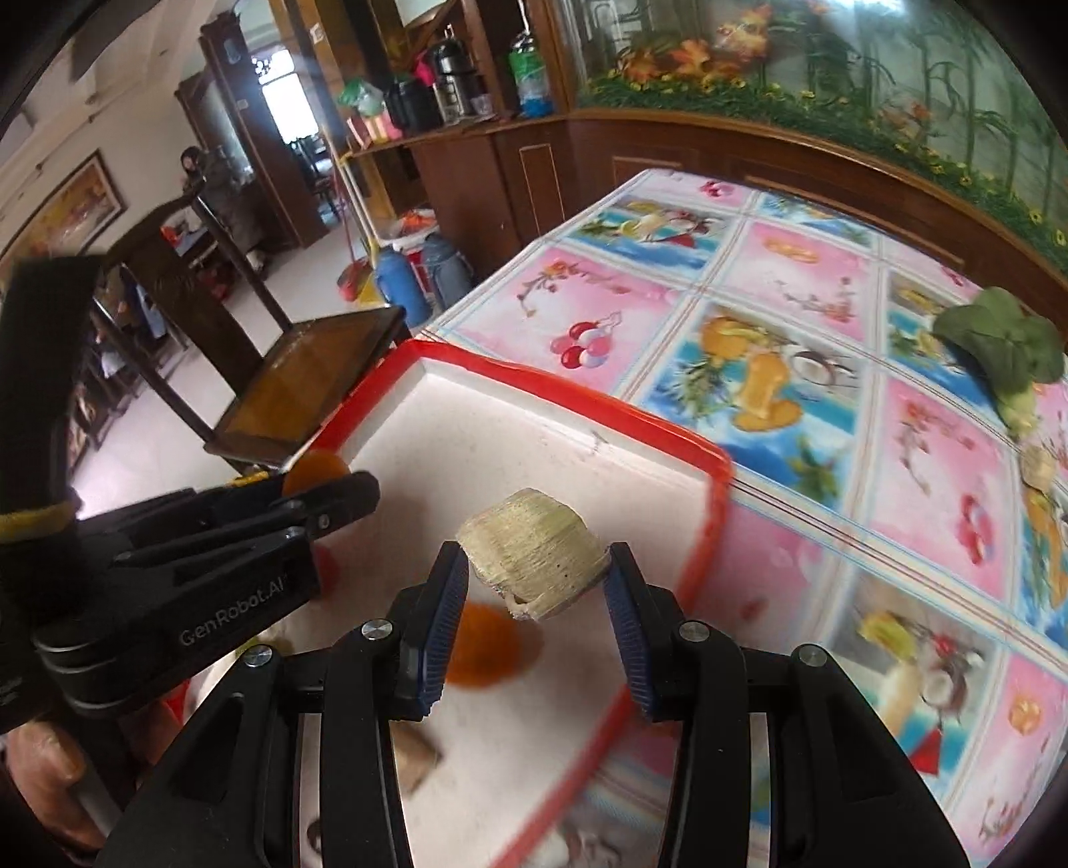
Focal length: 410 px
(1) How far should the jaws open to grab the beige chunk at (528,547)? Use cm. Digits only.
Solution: 2.7
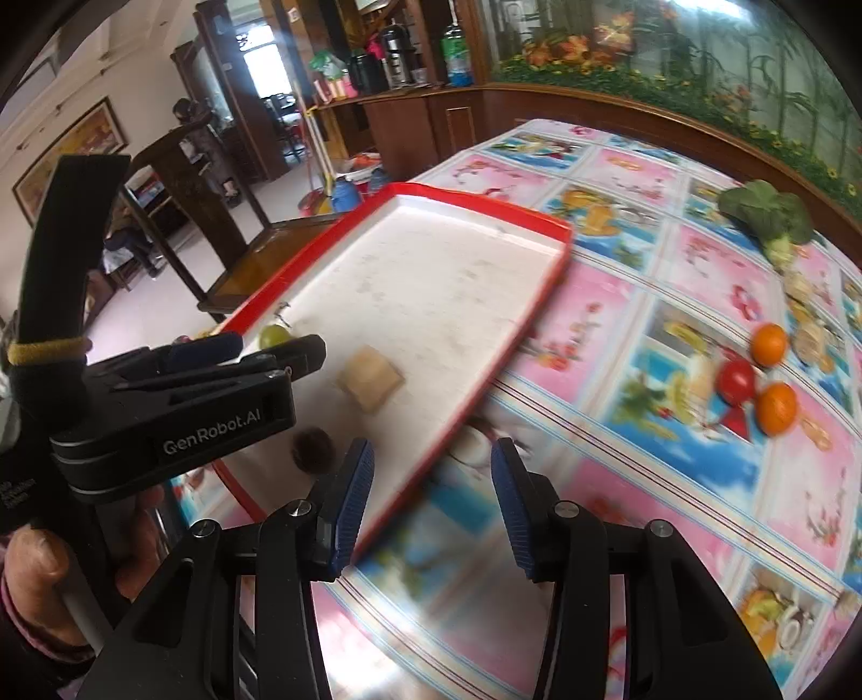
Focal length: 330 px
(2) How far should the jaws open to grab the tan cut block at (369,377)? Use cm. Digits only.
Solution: 3.3
